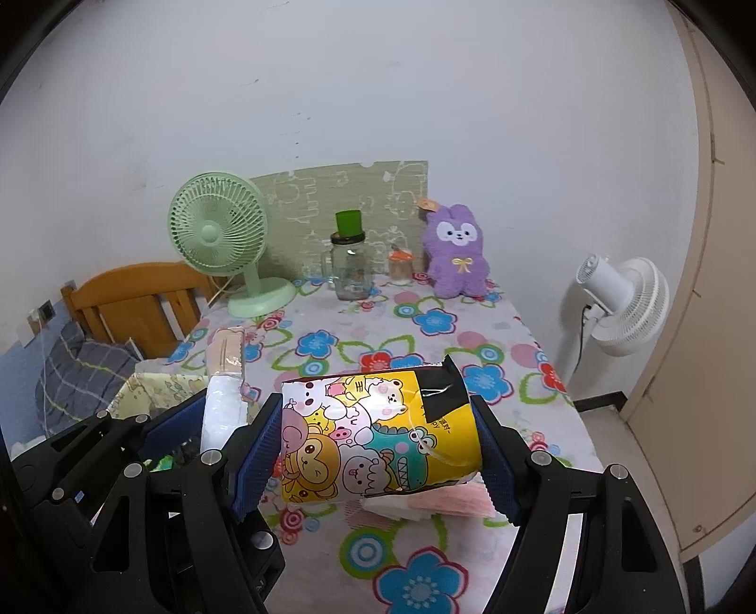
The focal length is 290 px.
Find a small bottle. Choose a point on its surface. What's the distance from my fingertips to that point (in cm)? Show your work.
Where the fingertips would meet: at (377, 403), depth ≈ 12.9 cm
Small bottle: at (350, 252), depth ≈ 57.1 cm
Ahead = object depth - fingertip depth = 57.1 - 12.9 = 44.2 cm
Right of the fingertips ≈ -5.2 cm
Down from the fingertips ≈ -17.9 cm
Total distance = √(ahead² + right² + down²) = √(44.2² + (-5.2)² + (-17.9)²) = 48.0 cm
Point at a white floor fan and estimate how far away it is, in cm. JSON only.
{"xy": [618, 320], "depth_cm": 55.2}
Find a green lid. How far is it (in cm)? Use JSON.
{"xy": [347, 220], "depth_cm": 54.3}
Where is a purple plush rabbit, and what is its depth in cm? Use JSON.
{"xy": [452, 239], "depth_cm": 58.7}
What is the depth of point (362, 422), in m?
0.101
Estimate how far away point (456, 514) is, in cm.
23.2
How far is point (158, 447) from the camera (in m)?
0.097
